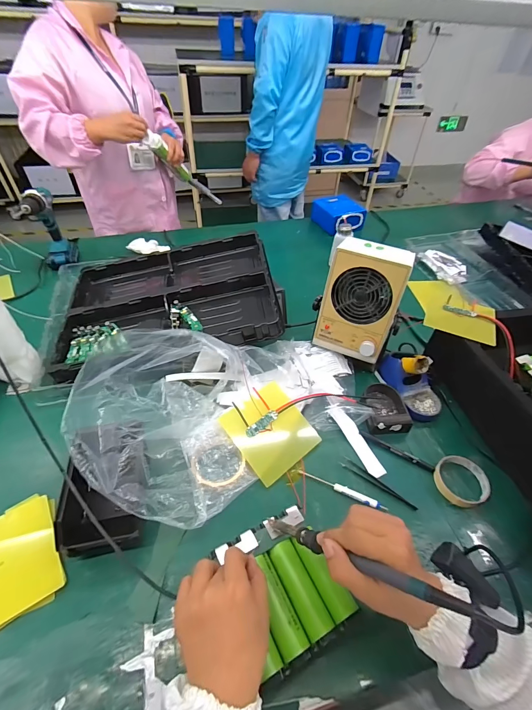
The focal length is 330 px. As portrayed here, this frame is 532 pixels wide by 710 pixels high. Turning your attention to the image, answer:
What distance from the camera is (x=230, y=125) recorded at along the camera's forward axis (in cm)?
212.0

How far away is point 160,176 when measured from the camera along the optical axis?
113.8 cm

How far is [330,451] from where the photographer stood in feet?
1.90

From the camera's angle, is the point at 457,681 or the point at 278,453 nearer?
the point at 457,681

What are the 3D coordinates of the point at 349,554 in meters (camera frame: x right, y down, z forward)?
(0.082, 0.194, 0.319)

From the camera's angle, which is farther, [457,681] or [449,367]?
[449,367]

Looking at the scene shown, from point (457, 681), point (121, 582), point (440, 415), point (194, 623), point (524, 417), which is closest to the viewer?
point (194, 623)

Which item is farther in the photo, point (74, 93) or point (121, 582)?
point (74, 93)

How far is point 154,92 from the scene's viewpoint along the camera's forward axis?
1.12 meters

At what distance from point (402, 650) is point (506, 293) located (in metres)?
0.86

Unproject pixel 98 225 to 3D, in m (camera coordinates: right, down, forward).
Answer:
(-0.612, -0.473, 1.195)

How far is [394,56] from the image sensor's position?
1814mm

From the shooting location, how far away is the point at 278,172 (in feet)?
4.91

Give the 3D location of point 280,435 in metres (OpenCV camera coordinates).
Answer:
(0.025, 0.140, 0.566)

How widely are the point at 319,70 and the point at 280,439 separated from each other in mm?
1479

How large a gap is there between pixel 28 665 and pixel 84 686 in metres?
0.07

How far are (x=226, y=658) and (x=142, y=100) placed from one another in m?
1.36

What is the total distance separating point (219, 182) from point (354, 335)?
2.22m

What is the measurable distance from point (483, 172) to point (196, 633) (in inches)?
63.37

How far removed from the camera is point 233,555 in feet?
1.11

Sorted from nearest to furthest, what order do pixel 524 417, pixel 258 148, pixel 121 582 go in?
1. pixel 121 582
2. pixel 524 417
3. pixel 258 148

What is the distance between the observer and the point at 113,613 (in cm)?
41.1

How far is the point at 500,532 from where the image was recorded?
50.3 centimetres
